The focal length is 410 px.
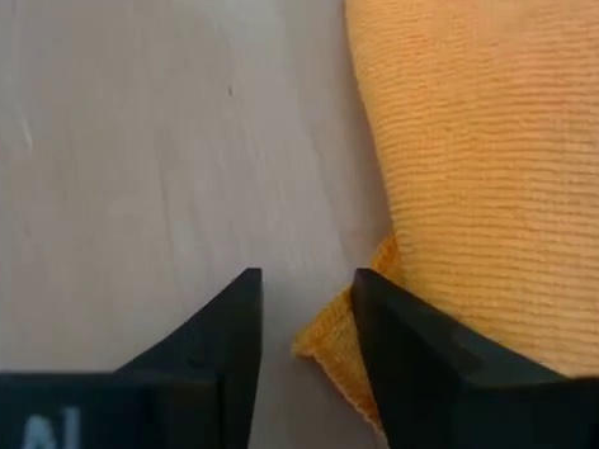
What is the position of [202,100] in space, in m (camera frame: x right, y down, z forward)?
(-0.028, -0.035, 0.115)

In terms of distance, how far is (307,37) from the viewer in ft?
0.409

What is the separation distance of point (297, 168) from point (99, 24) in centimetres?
7.5

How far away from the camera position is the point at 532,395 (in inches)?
1.82

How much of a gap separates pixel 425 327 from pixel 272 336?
0.127ft

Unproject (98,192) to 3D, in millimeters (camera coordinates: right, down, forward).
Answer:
(-53, -8, 105)

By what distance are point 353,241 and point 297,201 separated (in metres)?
0.018

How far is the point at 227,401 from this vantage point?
61 millimetres

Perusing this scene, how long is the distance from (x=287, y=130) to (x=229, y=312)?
0.058m

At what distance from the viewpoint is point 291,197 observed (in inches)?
4.31

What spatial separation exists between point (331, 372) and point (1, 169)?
0.100 m

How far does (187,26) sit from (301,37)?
0.035m

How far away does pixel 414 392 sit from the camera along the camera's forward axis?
73mm

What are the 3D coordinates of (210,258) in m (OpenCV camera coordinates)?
(-0.023, 0.008, 0.103)

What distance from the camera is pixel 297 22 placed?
0.126m

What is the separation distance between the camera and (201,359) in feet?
0.198

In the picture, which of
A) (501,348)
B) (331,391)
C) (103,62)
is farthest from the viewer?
(103,62)

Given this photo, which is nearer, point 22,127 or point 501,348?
point 501,348

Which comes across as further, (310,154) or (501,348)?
(310,154)

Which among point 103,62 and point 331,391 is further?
point 103,62

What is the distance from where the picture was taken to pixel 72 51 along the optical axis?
0.383 ft

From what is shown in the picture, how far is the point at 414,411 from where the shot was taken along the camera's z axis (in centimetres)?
7.3

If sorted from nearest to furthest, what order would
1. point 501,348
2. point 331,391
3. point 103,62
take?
point 501,348 → point 331,391 → point 103,62
